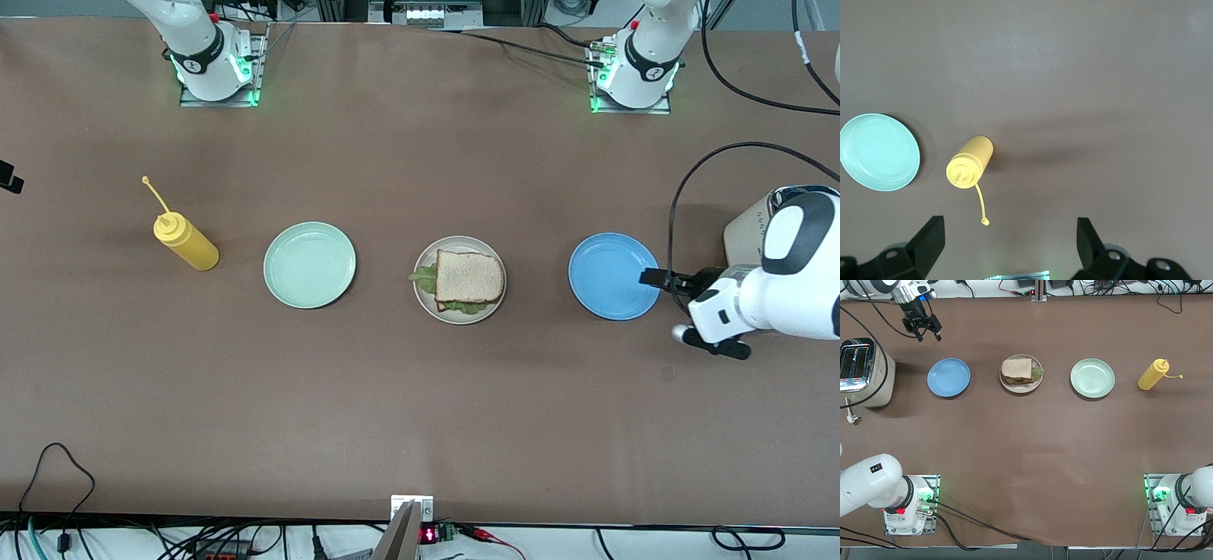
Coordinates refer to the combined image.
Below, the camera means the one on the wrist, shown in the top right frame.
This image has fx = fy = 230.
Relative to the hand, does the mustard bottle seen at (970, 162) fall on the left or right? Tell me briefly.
left
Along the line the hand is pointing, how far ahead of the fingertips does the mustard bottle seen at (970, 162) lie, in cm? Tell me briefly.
24.6 cm ahead.
